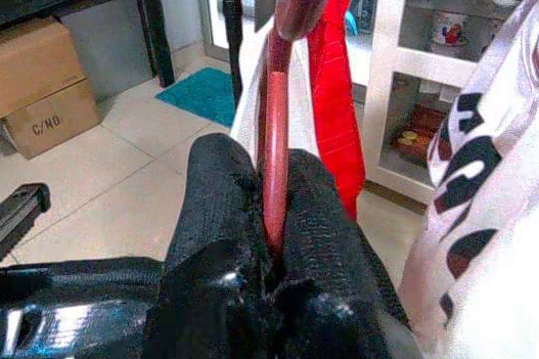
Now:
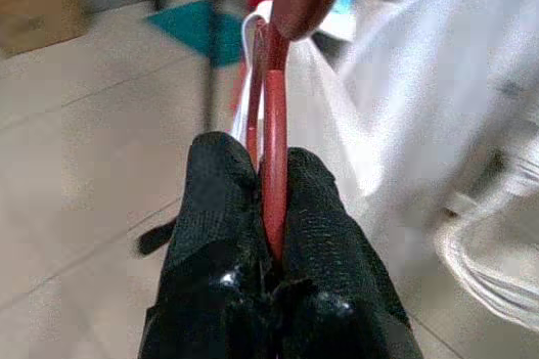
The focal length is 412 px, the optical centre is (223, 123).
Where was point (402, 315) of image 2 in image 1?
on the gripper
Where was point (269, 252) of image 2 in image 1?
on the gripper
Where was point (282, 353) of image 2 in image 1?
on the gripper
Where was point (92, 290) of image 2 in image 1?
out of view
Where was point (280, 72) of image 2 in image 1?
on the gripper
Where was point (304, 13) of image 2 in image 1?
on the gripper
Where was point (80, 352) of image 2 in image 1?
out of view
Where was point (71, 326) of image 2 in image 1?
out of view
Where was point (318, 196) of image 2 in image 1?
on the gripper
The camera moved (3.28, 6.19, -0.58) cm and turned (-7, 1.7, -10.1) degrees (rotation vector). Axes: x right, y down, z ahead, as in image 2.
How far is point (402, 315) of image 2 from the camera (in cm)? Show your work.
Same point in image 1: it moves with the camera, so can't triangulate
Depth by eye: about 6.0 cm
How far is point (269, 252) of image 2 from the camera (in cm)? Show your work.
Same point in image 1: it moves with the camera, so can't triangulate
Depth by eye: about 6.3 cm
